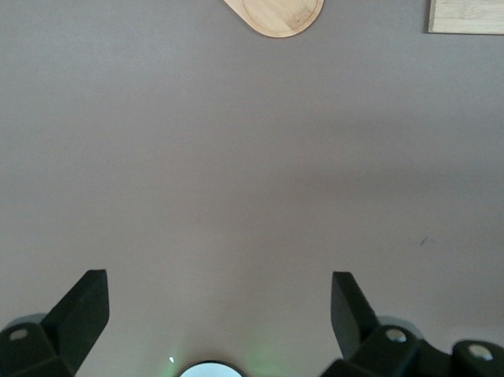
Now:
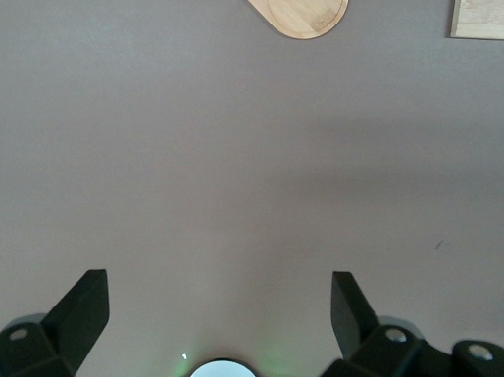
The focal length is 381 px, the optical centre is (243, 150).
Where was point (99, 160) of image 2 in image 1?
[79, 164]
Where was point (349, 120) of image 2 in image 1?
[329, 119]
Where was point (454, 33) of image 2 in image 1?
[431, 29]
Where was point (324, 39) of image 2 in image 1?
[301, 37]
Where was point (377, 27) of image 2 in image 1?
[354, 24]
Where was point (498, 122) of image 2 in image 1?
[479, 117]
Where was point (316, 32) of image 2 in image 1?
[293, 31]
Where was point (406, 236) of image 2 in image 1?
[390, 233]
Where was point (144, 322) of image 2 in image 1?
[130, 326]
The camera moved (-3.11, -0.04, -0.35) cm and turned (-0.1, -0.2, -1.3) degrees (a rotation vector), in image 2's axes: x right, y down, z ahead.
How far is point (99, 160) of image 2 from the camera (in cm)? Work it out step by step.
In image 1: (79, 164)
Lens distortion: small
With the camera's turn undone = (79, 164) rotated by (0.1, 0.2, 1.3) degrees = (80, 160)
Parallax in x = 80 - 99 = -19 px
Pixels from centre = 80 - 243 = -163 px
Depth = (focal length * move right - pixels from centre * move ahead) / parallax = (381 * (-3.11) - (-163) * (-0.35)) / (-19) = (-1184.91 - 57.05) / (-19) = -1241.96 / (-19) = 65.4 cm
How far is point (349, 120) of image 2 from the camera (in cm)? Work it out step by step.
In image 1: (329, 119)
Lens distortion: small
With the camera's turn undone = (329, 119) rotated by (0.1, 0.2, 1.3) degrees = (331, 120)
Parallax in x = 331 - 349 = -18 px
Pixels from centre = 331 - 243 = 88 px
Depth = (focal length * move right - pixels from centre * move ahead) / parallax = (381 * (-3.11) - 88 * (-0.35)) / (-18) = (-1184.91 - (-30.8)) / (-18) = -1154.11 / (-18) = 64.1 cm
